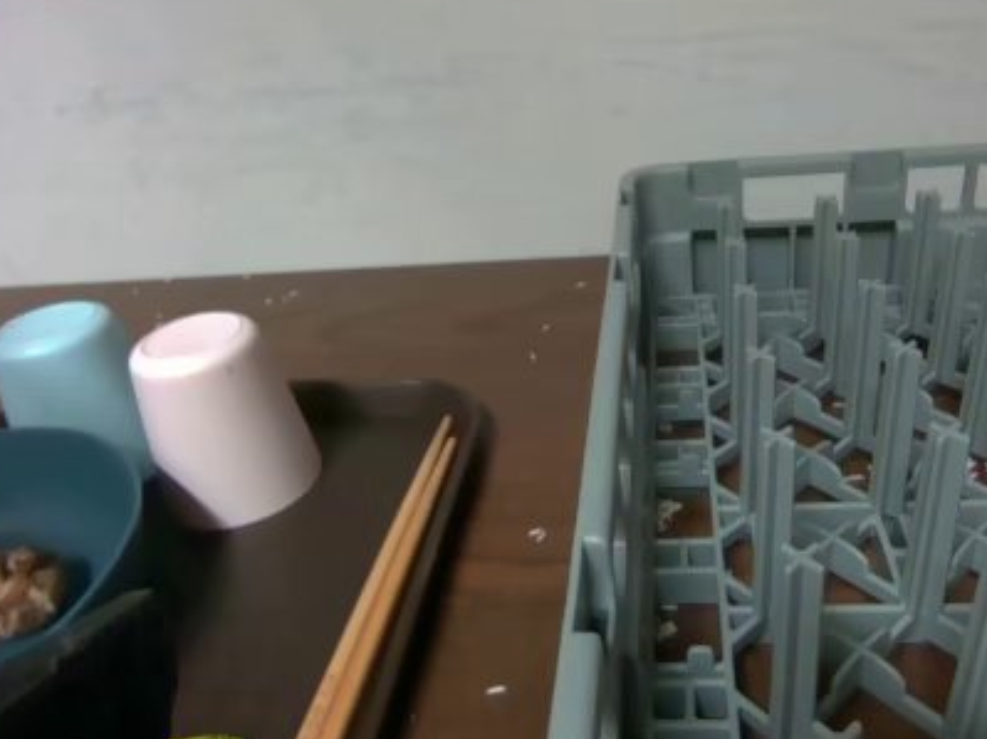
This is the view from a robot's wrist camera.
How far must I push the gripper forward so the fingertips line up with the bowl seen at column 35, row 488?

0.237 metres.

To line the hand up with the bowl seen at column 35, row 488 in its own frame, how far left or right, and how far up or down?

Left: 0.258 metres, down: 0.133 metres.

